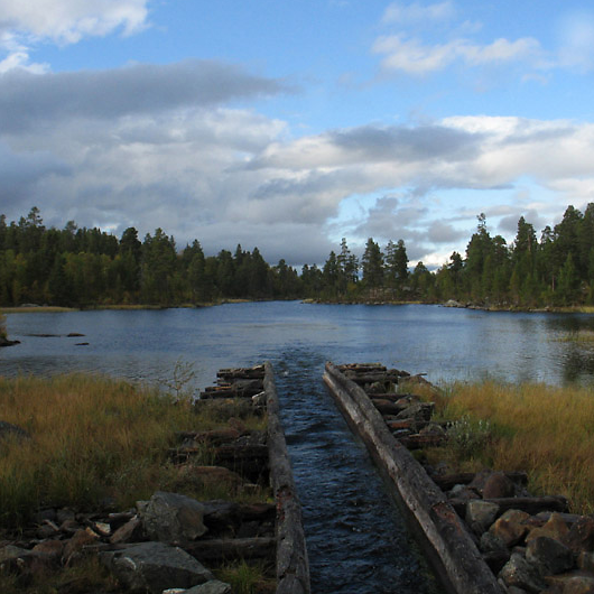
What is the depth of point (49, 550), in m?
5.973
